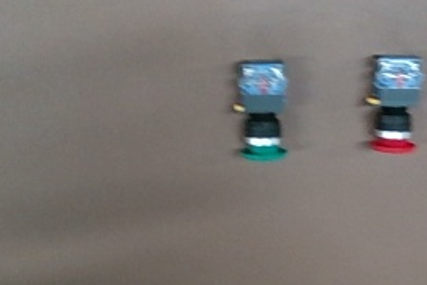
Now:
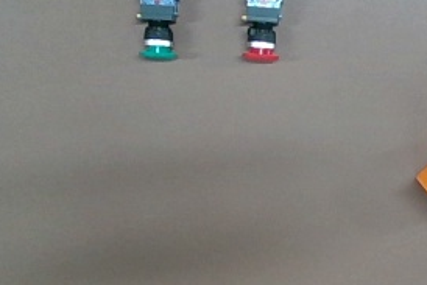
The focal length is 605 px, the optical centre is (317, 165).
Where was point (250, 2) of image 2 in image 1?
[381, 83]
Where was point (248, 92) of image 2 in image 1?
[372, 185]
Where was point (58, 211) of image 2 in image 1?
out of view
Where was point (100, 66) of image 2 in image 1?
[187, 167]
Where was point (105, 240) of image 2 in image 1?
out of view
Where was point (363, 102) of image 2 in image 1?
out of view
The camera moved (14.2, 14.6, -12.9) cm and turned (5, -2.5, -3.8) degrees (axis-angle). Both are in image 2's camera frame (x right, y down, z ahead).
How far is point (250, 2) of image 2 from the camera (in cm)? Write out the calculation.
Match in image 1: (381, 83)
Lens distortion: small
With the camera's turn undone = (381, 83) rotated by (-5, 2.5, 3.8) degrees = (411, 141)
Shift in x = 411 - 250 = 161 px
Pixels from centre = 411 - 317 = 94 px
Depth = (focal length × move right - pixels from centre × move ahead) / shift = (605 × 14.2 - 94 × (-12.9)) / 161 = (8591 - (-1212.6)) / 161 = 9803.6 / 161 = 60.9 cm
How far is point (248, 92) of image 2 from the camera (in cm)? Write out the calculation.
Match in image 1: (372, 185)
Lens distortion: small
With the camera's turn undone = (372, 185) rotated by (-5, 2.5, 3.8) degrees = (396, 243)
Shift in y = 243 - 92 = 151 px
Pixels from centre = 243 - 165 = 78 px
Depth = (focal length × move down - pixels from centre × move ahead) / shift = (605 × 14.6 - 78 × (-12.9)) / 151 = (8833 - (-1006.2)) / 151 = 9839.2 / 151 = 65.2 cm
